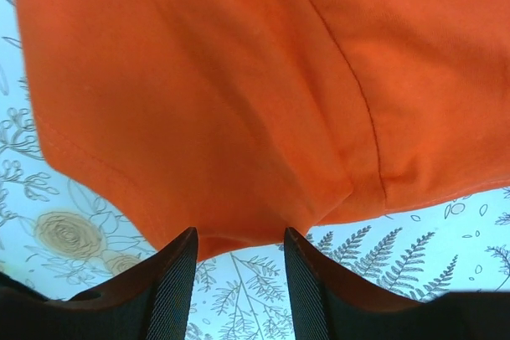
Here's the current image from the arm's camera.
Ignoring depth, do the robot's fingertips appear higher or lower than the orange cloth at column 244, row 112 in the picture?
Lower.
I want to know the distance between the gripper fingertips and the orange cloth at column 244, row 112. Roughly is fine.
About 5 centimetres.
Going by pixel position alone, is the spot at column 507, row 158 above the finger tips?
Yes.
